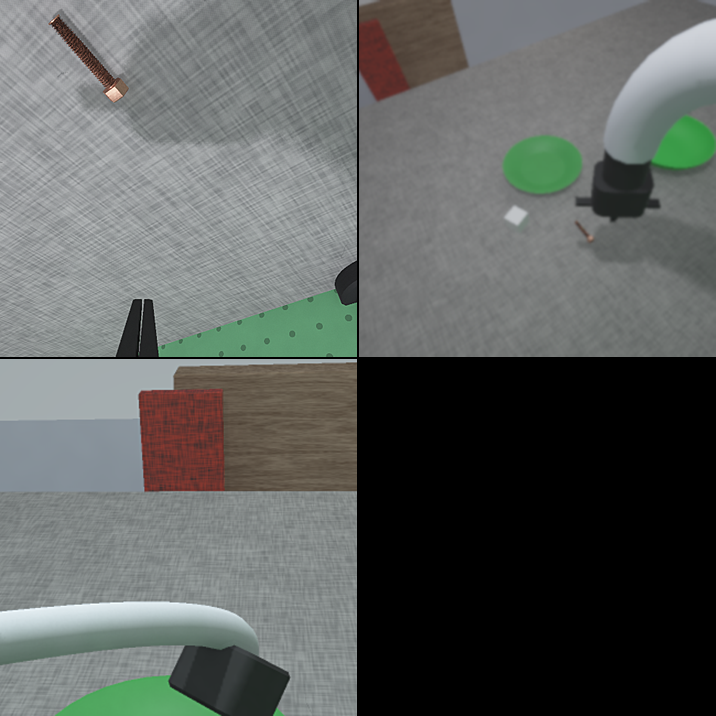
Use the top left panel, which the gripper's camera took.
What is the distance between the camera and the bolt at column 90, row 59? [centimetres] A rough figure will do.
Roughly 18 centimetres from the viewpoint.

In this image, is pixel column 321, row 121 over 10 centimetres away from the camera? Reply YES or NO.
YES

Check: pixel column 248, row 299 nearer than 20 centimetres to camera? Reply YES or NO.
NO

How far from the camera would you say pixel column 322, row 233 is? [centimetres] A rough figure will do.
It's about 29 centimetres away.

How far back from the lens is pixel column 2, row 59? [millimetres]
Somewhere near 188 millimetres.

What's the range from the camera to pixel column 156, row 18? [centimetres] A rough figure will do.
About 17 centimetres from the camera.

